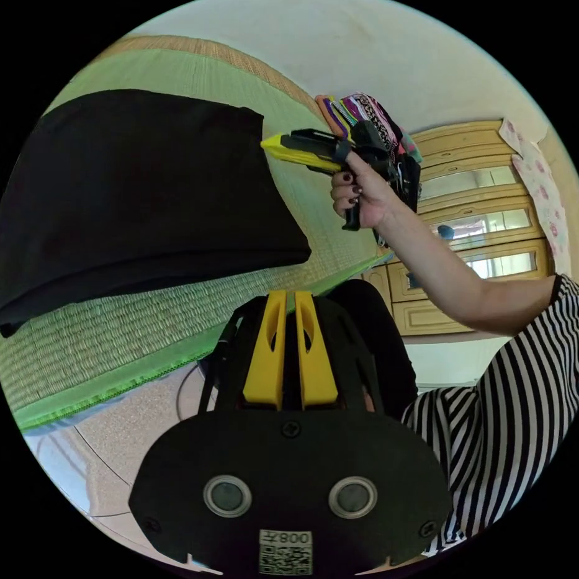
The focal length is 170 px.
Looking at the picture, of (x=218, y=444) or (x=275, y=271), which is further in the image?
(x=275, y=271)

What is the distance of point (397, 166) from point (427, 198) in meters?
0.874

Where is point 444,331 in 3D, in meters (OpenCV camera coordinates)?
(1.483, 0.375, 1.235)

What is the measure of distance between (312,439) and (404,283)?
5.581 feet

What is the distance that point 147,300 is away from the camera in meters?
0.107

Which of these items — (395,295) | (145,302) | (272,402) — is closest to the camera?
(272,402)

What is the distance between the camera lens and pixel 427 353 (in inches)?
51.17

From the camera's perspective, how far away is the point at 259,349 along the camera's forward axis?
80mm

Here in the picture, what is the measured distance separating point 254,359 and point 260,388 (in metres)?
0.015

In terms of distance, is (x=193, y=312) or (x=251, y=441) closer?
(x=251, y=441)

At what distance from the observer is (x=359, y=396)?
0.058 metres

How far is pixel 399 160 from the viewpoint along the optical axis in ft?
1.743

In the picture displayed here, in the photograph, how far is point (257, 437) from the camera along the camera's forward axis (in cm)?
4.2

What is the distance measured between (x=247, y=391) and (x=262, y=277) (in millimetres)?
149

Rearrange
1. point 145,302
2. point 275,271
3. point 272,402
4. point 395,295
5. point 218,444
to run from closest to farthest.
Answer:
point 218,444 → point 272,402 → point 145,302 → point 275,271 → point 395,295

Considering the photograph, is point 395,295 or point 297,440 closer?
point 297,440

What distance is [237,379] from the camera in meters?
0.066

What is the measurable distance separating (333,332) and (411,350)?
6.130 ft

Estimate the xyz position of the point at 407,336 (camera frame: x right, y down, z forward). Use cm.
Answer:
(122.0, 47.3, 151.6)

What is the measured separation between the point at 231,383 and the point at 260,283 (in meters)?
0.139

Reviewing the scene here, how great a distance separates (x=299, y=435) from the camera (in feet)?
0.139

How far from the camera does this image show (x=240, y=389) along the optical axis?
62 mm

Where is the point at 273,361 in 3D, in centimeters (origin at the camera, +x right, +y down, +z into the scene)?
(-0.7, 3.2, 7.4)
